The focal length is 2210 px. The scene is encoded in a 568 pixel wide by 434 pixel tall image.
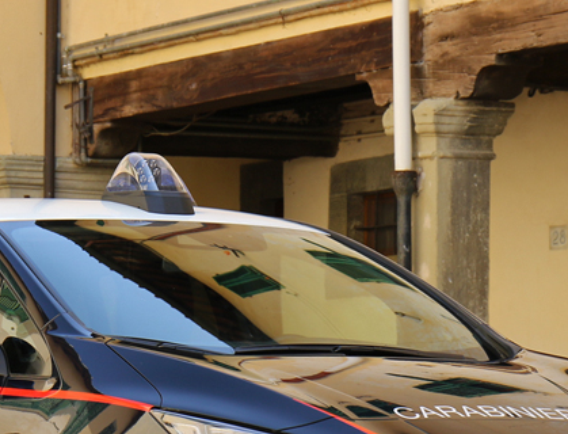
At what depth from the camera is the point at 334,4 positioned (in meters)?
15.1

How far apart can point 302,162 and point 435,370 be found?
12.8 m

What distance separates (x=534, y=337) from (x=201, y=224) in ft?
31.9

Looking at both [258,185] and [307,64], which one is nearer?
[307,64]

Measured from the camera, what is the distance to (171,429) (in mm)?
6050

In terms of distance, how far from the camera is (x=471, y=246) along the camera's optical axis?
1432cm

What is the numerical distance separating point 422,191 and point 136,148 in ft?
11.7

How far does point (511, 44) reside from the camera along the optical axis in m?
13.8

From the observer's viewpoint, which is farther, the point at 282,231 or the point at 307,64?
the point at 307,64

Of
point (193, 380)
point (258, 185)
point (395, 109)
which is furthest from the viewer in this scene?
point (258, 185)

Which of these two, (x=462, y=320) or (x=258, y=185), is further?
(x=258, y=185)

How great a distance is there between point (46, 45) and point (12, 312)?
10599 millimetres

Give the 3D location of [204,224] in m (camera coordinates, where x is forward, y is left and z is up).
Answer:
(7.52, 0.27, -0.03)

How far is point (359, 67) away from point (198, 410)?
9.02m

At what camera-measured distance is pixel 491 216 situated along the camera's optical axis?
17366mm

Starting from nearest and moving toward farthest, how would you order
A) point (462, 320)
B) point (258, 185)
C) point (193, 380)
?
point (193, 380) → point (462, 320) → point (258, 185)

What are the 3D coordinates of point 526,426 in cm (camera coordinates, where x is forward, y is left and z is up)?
(618, -68, -58)

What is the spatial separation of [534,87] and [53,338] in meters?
9.03

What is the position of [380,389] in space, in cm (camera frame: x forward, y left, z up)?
(625, -27, -49)

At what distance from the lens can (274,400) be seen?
603cm

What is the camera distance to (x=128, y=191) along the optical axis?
25.3 ft

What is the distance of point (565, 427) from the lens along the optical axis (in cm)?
625

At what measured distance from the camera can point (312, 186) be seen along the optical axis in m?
19.3
